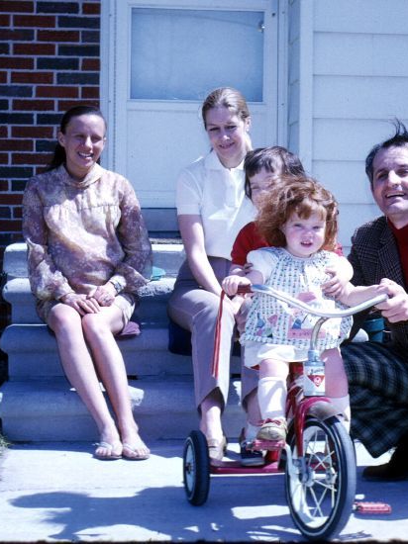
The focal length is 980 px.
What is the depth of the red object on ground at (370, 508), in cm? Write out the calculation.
Endpoints: (354, 507), (391, 509)
Physical size ≈ 12.6 cm
Apparent size = √((391 − 354)² + (509 − 507)²) = 37 px
Distance = focal length × physical size / apparent size = 980 × 12.6 / 37 = 333.7 cm
